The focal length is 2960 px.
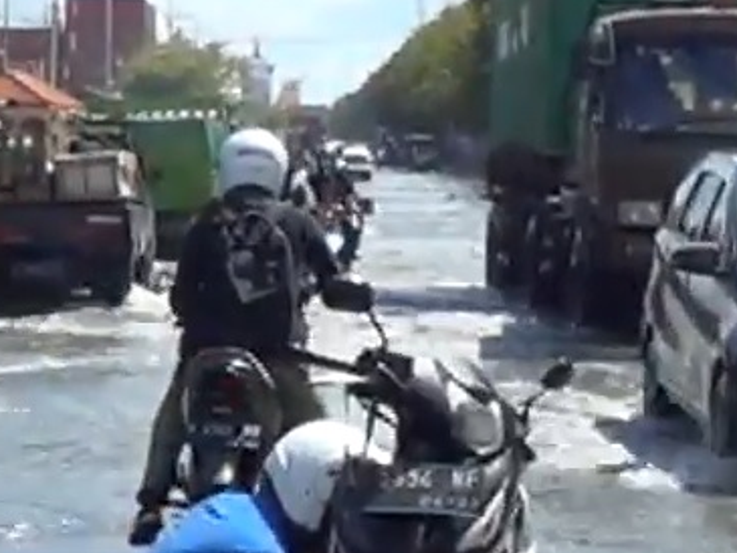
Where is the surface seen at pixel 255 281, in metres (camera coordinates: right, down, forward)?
(-0.40, 0.02, 10.41)

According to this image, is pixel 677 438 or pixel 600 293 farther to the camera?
pixel 600 293

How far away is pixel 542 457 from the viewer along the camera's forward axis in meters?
15.3

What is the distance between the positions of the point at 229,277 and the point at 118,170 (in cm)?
1916

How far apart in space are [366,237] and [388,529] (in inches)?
1615

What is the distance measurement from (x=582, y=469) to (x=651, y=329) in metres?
2.28

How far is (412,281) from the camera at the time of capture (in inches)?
1322

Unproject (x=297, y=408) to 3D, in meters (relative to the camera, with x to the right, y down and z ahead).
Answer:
(-0.25, 0.47, 10.58)

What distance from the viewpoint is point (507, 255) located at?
102ft

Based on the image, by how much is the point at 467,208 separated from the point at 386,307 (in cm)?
3903

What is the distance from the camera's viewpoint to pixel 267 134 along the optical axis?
10.9m

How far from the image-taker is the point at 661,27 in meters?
23.2

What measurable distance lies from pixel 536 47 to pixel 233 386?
1762cm

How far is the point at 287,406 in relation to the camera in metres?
10.5

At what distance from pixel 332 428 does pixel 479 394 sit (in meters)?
0.35

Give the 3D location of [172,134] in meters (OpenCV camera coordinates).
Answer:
(-2.49, -1.81, 37.79)

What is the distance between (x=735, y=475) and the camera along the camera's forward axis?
1451cm

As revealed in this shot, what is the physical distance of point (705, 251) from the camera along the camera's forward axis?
1466 cm

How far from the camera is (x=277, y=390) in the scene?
1043 cm
